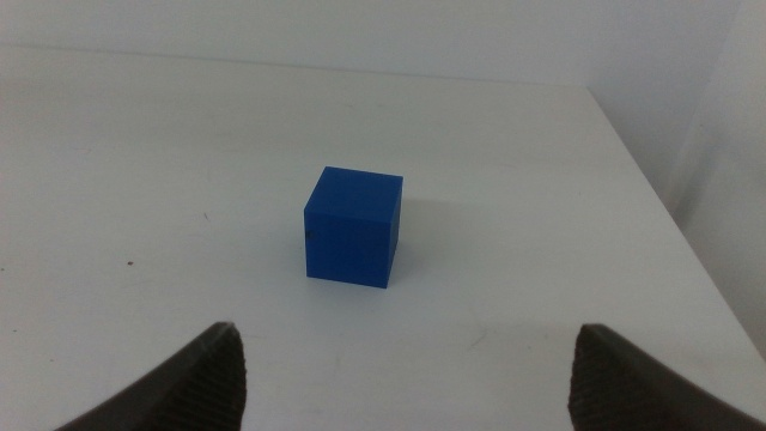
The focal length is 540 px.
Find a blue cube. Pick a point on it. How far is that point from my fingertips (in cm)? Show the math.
Where the fingertips would meet: at (408, 364), depth ≈ 11.9 cm
Blue cube: at (350, 225), depth ≈ 30.0 cm
Forward = object depth - fingertip depth = 30.0 - 11.9 = 18.1 cm
Right of the fingertips ≈ -2.1 cm
Down from the fingertips ≈ -2.8 cm
Total distance = √(forward² + right² + down²) = √(18.1² + (-2.1)² + (-2.8)²) = 18.4 cm
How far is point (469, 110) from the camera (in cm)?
55.0
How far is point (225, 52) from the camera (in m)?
0.618
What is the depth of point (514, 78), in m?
0.611
